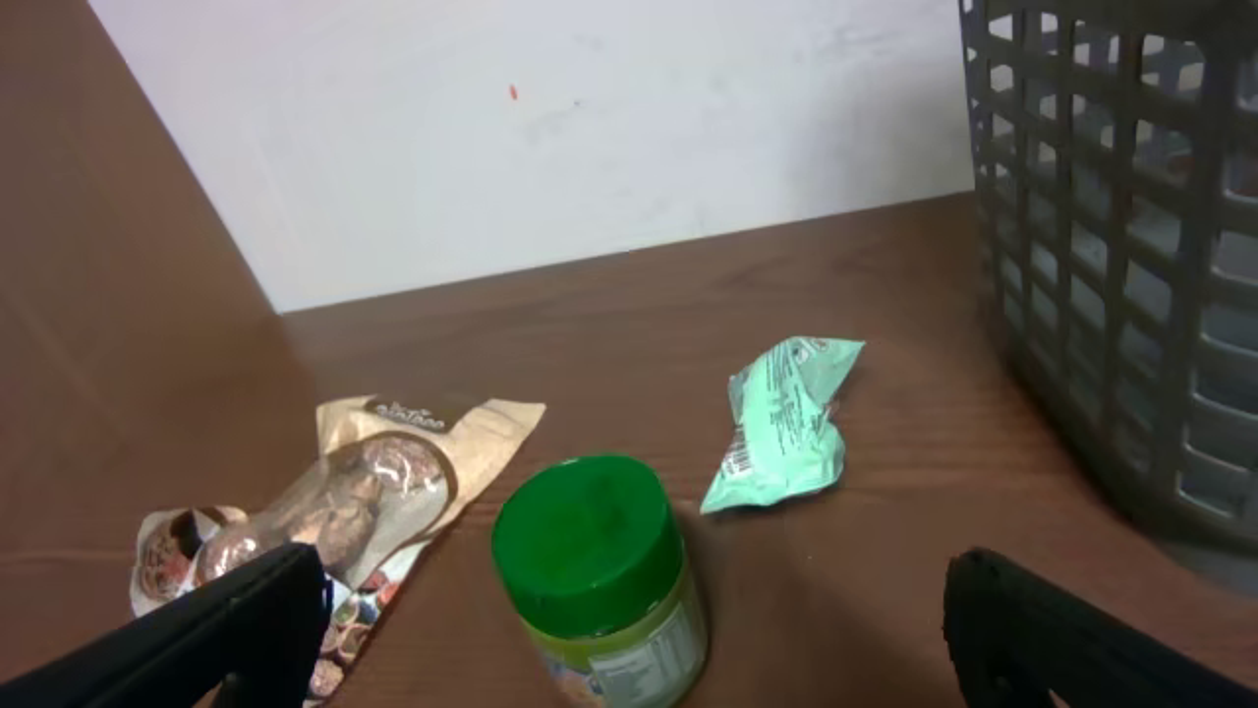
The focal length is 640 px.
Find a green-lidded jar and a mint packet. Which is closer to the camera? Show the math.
Green-lidded jar: at (592, 561), depth ≈ 21.2 cm
Mint packet: at (783, 455), depth ≈ 29.3 cm
Comparison: 21.2 < 29.3
Closer: green-lidded jar
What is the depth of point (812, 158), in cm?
56.9
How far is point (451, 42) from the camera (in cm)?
54.9
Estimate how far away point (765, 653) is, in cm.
25.6
